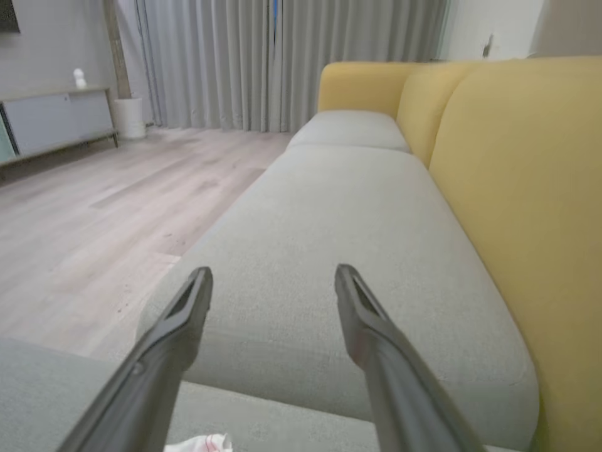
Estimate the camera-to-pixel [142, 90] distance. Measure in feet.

It's roughly 10.9 feet from the lens.

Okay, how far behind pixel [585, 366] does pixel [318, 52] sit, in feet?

I'd say 8.8 feet.

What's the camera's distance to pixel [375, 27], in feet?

Its depth is about 9.5 feet.

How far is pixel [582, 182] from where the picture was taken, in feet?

1.4 feet or so.

